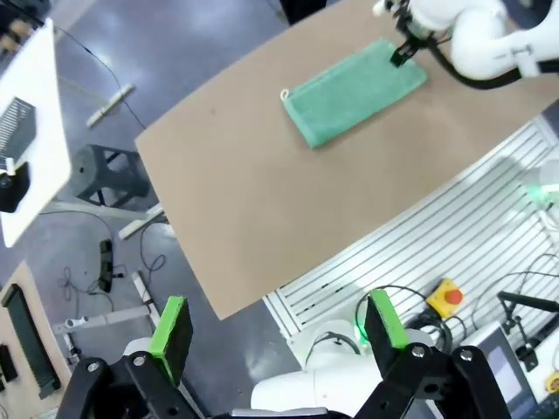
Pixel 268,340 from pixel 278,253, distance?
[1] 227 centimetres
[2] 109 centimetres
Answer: [2] 109 centimetres
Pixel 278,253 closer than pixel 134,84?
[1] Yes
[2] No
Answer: [1] Yes
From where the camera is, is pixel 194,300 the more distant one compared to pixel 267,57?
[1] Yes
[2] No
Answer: [1] Yes
